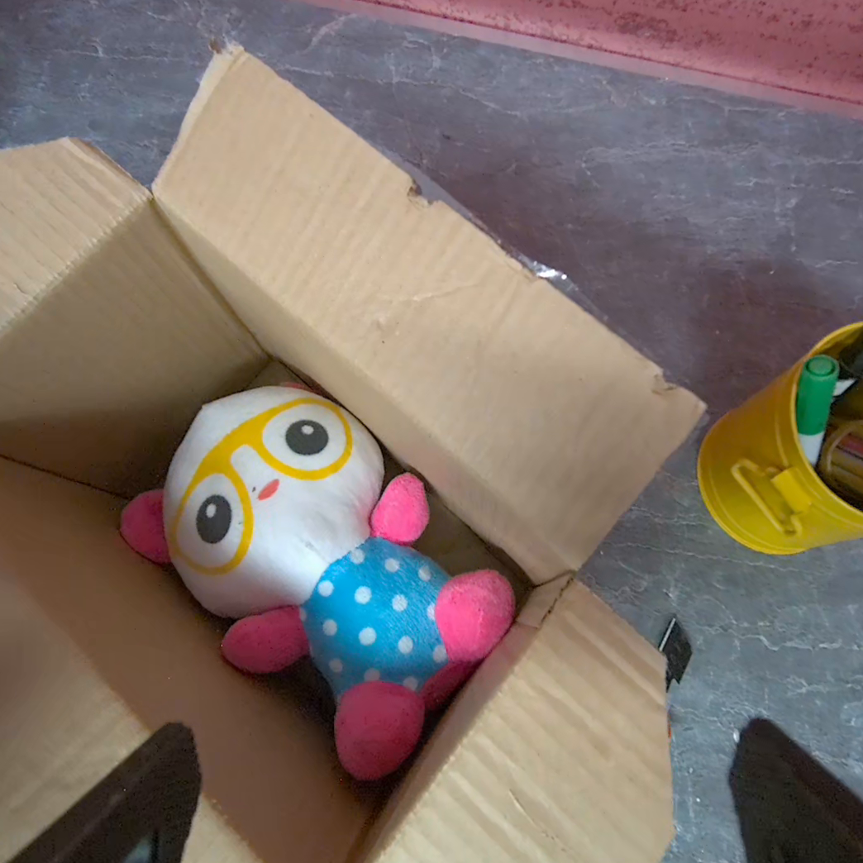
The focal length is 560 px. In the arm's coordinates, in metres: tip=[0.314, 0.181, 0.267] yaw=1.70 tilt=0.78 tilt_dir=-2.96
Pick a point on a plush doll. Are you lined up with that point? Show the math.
Plush doll: at (276, 528)
Where the gripper would land if it went straight down: (469, 690)
Offset right in the image ≈ -0.094 m
Offset up in the image ≈ 0.066 m
Image right, in the arm's axes = (cos(yaw), sin(yaw)) = (cos(1.70), sin(1.70)) = (-0.129, 0.992)
Image up, in the arm's axes = (-sin(yaw), cos(yaw)) = (-0.992, -0.129)
Move = offset right × image right + offset up × image up = -0.094 × (-0.129, 0.992) + 0.066 × (-0.992, -0.129) = (-0.053, -0.102) m
New position = tip + move = (0.314, 0.181) + (-0.053, -0.102) = (0.261, 0.079) m
Length of the move = √((-0.053)² + (-0.102)²) = 0.115 m
Lined up (within 0.02 m)? 0.115 ≥ 0.02, so no
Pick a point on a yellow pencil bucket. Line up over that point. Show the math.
Yellow pencil bucket: at (772, 501)
Where the gripper would land if it went straight down: (469, 690)
Offset right in the image ≈ 0.154 m
Offset up in the image ≈ 0.078 m
Image right, in the arm's axes = (cos(yaw), sin(yaw)) = (cos(1.70), sin(1.70)) = (-0.129, 0.992)
Image up, in the arm's axes = (-sin(yaw), cos(yaw)) = (-0.992, -0.129)
Move = offset right × image right + offset up × image up = 0.154 × (-0.129, 0.992) + 0.078 × (-0.992, -0.129) = (-0.097, 0.143) m
New position = tip + move = (0.314, 0.181) + (-0.097, 0.143) = (0.217, 0.324) m
Length of the move = √((-0.097)² + 0.143²) = 0.173 m
Lined up to begin with (within 0.02 m)? 0.173 ≥ 0.02, so no
